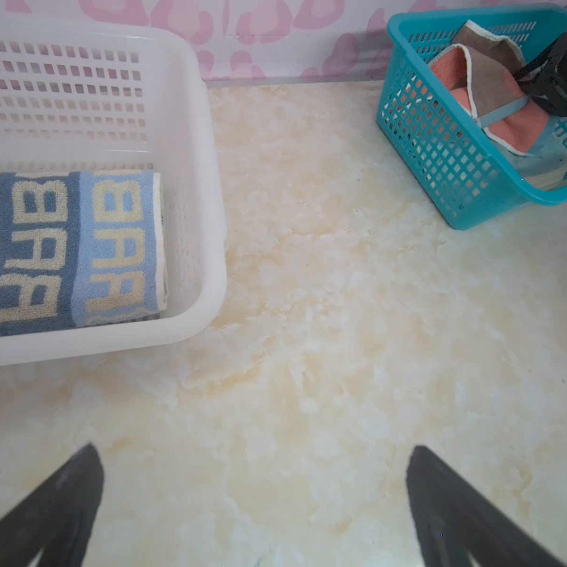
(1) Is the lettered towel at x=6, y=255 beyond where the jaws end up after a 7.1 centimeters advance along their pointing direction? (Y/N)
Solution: Y
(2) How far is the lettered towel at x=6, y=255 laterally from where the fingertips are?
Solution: left: 18.7 centimeters
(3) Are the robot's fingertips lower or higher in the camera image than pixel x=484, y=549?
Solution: higher
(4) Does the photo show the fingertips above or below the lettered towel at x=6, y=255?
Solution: below
